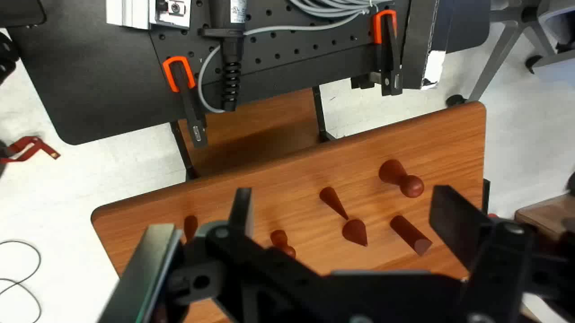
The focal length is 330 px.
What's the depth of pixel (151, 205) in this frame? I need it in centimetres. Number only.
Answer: 44.2
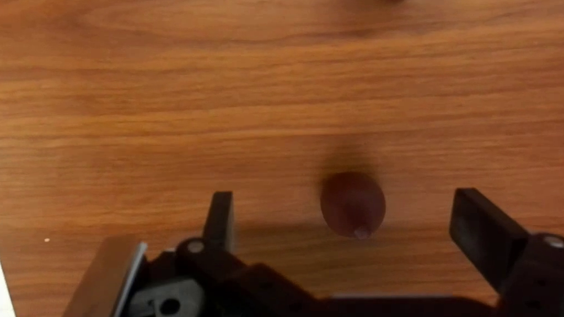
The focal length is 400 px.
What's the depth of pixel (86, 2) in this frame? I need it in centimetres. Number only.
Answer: 19.4
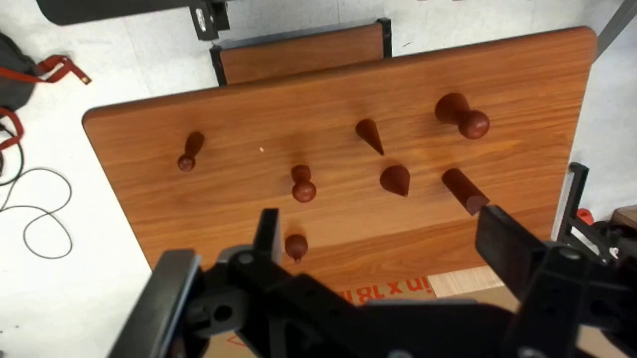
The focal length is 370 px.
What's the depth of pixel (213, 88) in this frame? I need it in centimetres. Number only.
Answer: 41.7
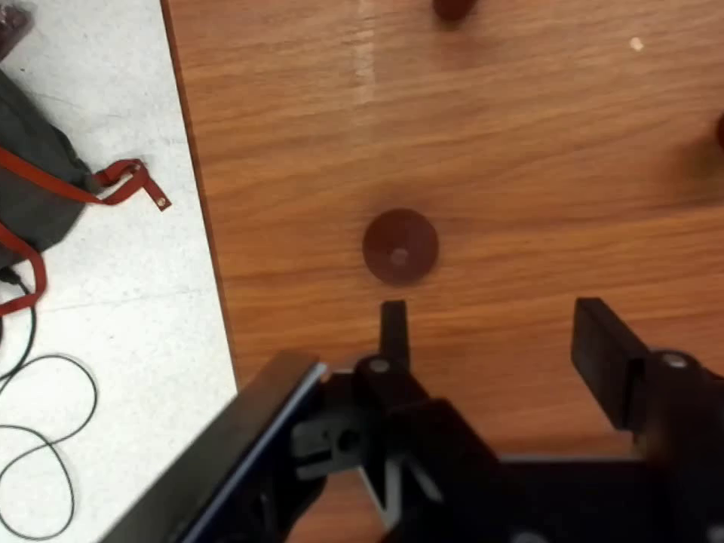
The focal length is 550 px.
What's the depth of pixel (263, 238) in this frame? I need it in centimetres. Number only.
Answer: 24.7
